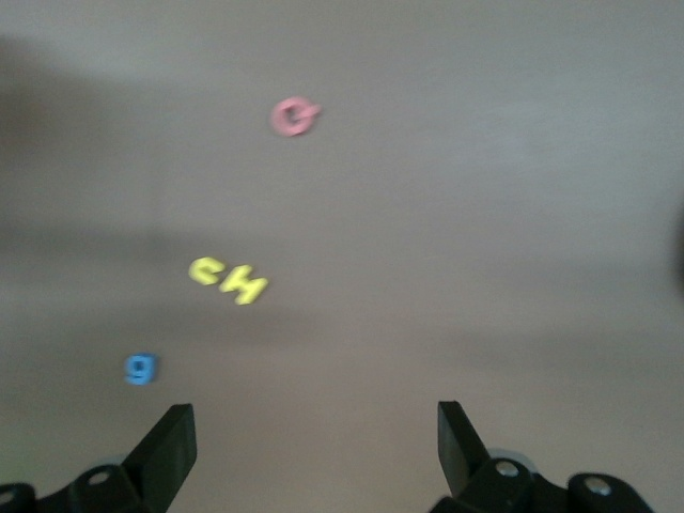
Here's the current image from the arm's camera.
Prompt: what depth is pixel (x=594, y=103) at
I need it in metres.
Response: 0.385 metres

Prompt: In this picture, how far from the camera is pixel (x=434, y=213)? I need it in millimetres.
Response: 404 millimetres

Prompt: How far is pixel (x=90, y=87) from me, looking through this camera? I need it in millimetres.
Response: 384 millimetres

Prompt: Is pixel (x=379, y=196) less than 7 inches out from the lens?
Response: Nope

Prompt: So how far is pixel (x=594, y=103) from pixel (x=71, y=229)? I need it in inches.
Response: 20.5 inches

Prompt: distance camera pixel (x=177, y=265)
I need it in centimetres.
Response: 41.3 centimetres

